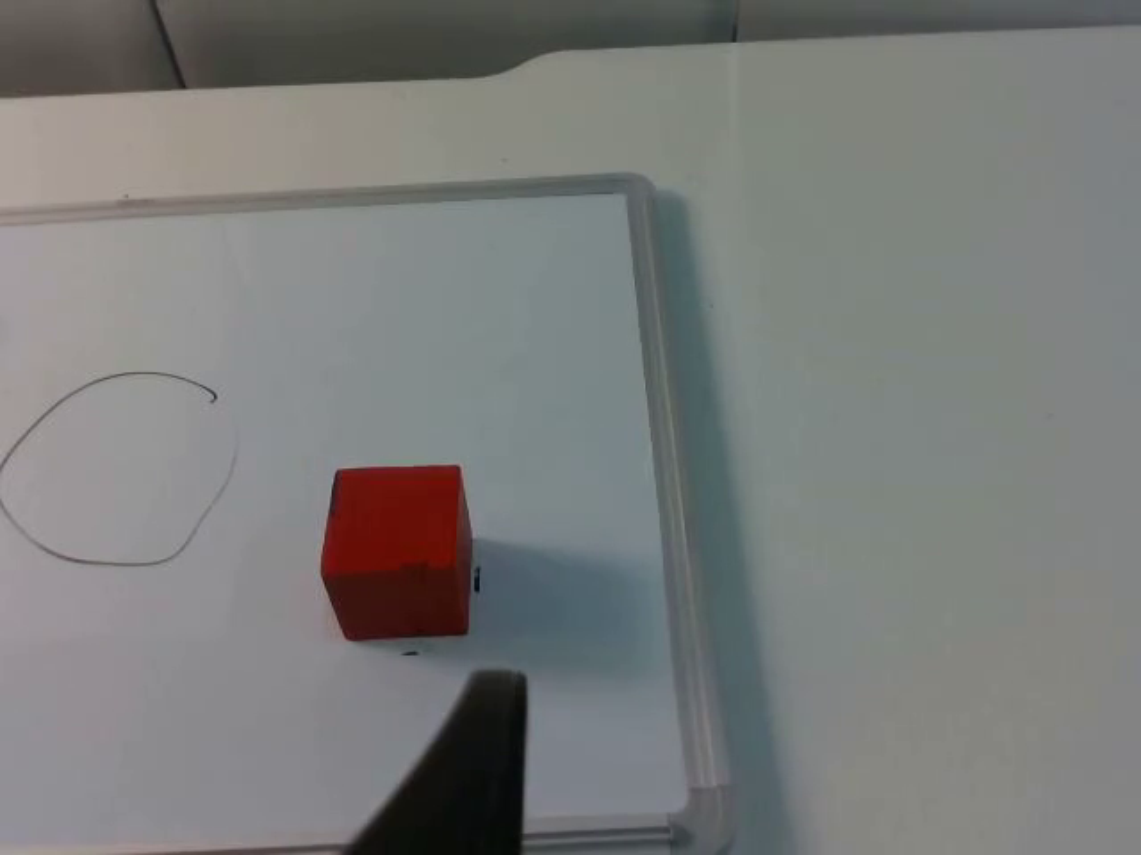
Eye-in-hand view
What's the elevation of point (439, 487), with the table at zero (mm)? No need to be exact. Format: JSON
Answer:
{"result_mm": 58}
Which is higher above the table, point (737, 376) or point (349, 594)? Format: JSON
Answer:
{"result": "point (349, 594)"}
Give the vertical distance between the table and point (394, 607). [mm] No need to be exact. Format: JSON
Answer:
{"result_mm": 31}
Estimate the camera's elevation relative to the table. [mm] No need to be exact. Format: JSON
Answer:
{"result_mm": 377}
